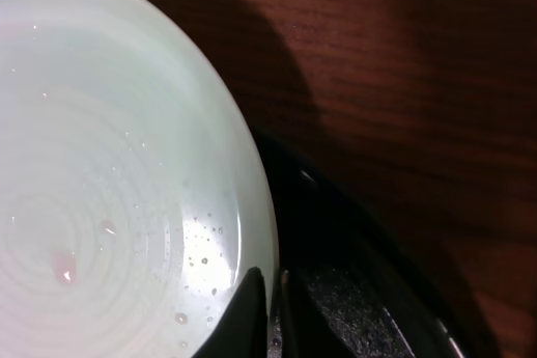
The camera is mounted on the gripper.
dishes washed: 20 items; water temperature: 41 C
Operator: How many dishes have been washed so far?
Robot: 20 items
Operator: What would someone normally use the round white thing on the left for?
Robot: It looks like a plate, which is normally used for serving or holding food.
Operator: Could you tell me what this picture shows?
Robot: A close view from above shows a pale, round, plate-like dish with droplets on it, overlapping a dark, glossy item on a reddish-brown wood-grain surface, with dark gripper tips at the bottom edge.
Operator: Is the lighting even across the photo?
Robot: No, there's a bright glare on the pale surface while other parts are in deep shadow.
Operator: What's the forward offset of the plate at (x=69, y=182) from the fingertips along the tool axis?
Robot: 45 millimetres.
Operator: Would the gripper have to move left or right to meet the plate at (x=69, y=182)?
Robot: Left.
